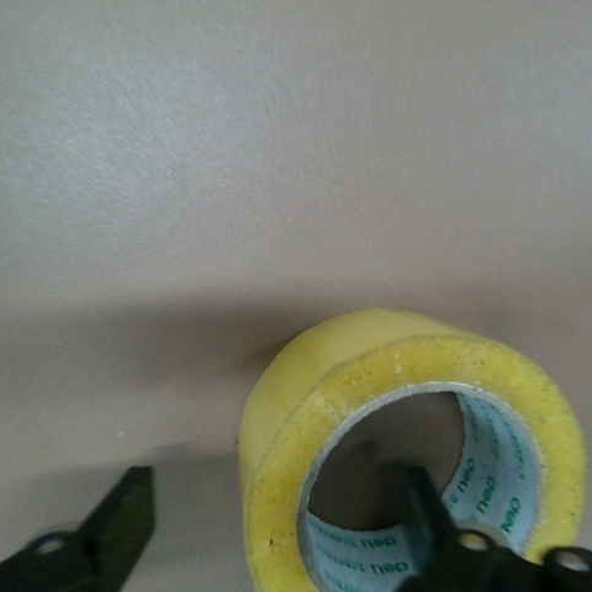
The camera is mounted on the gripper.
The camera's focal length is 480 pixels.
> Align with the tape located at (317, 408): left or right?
My answer: right.
